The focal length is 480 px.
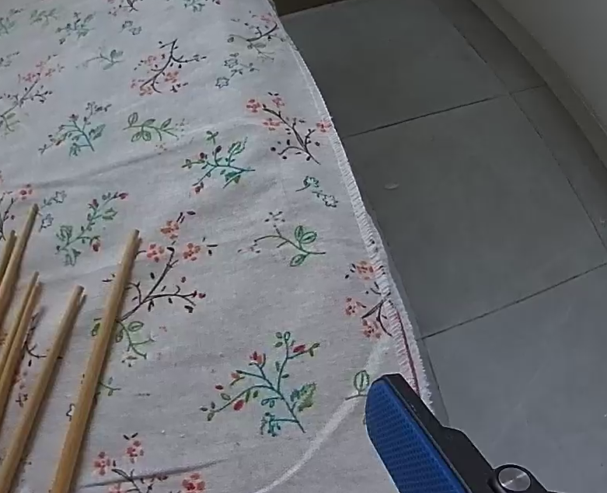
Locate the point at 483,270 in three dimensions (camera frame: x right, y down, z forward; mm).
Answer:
(222, 28, 557)

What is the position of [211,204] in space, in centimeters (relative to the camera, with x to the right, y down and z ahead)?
(-4.9, -2.2, 25.0)

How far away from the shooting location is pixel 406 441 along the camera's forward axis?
9.8 centimetres

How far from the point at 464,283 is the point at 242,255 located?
1.285ft

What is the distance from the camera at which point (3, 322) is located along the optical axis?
230mm

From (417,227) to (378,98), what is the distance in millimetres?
219

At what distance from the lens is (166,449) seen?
0.633 ft

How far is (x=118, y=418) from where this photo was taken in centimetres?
20.0

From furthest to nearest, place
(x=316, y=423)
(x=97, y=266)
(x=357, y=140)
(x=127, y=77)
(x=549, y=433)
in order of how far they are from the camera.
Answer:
(x=357, y=140) → (x=549, y=433) → (x=127, y=77) → (x=97, y=266) → (x=316, y=423)

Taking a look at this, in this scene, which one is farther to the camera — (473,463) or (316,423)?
(316,423)

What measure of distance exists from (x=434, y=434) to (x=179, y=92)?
0.877ft

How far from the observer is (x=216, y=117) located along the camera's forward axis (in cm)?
27.9

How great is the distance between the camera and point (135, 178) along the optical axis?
0.27 m

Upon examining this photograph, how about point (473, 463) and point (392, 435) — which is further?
point (392, 435)

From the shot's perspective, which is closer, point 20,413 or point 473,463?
point 473,463

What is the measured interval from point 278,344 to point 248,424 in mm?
38

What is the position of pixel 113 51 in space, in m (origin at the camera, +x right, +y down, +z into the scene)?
(-0.138, -0.151, 0.323)

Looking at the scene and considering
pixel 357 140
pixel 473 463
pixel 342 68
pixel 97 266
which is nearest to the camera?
pixel 473 463

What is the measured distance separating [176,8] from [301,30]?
1.612ft

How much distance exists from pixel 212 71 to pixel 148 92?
4.6 cm

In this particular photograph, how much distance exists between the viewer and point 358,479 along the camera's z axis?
18.2 cm

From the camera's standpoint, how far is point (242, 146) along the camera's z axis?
0.26m

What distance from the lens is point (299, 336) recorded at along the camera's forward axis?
0.21 meters
